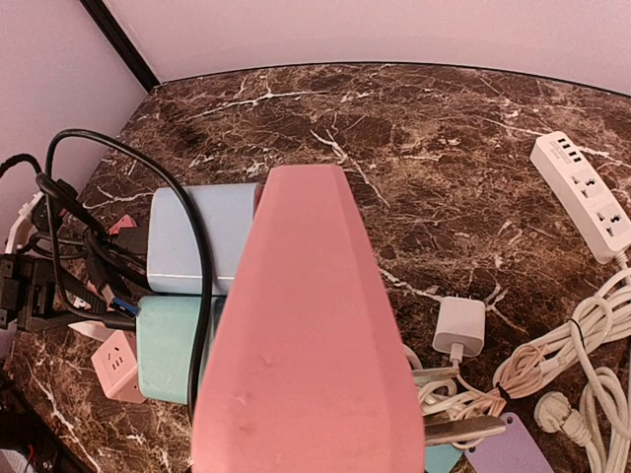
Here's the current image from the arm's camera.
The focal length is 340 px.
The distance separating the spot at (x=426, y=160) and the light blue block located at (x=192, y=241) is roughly 13.2 inches.
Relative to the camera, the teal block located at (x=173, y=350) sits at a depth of 4.2 inches.
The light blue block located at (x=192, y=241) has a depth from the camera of 4.5 inches.
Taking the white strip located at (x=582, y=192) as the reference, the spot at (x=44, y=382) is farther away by 4.3 inches.
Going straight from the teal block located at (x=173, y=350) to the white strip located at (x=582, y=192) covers 15.1 inches.
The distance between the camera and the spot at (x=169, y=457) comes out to 3.1 inches.
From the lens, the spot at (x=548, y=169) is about 12.2 inches away.
